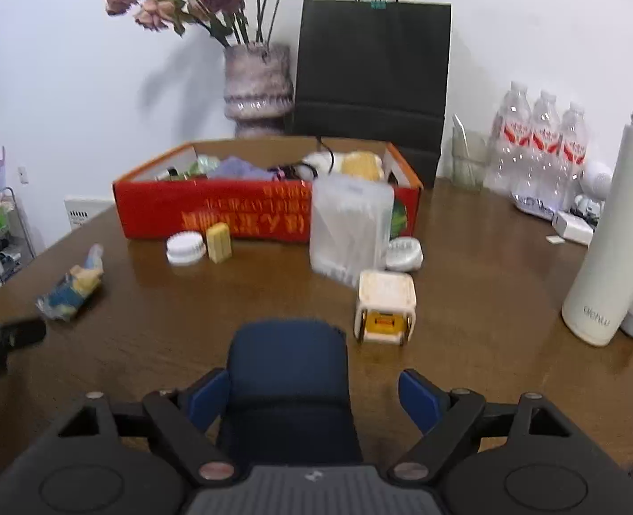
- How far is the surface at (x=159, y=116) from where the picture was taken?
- Roughly 0.731 meters
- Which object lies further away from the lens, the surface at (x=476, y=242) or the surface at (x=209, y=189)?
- The surface at (x=476, y=242)
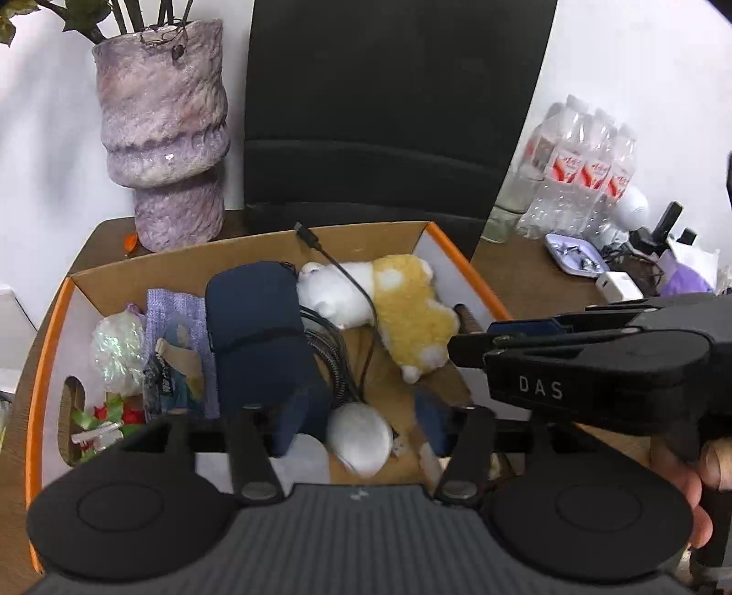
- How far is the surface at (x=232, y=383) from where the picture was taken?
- Roughly 0.196 meters
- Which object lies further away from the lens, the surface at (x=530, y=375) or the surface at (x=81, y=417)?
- The surface at (x=81, y=417)
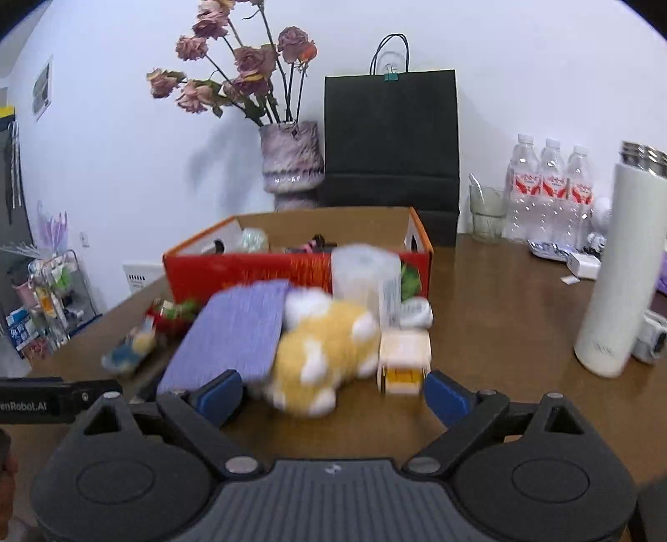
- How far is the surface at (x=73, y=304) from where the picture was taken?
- Roughly 1.367 meters
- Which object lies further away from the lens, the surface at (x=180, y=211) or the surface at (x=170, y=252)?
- The surface at (x=180, y=211)
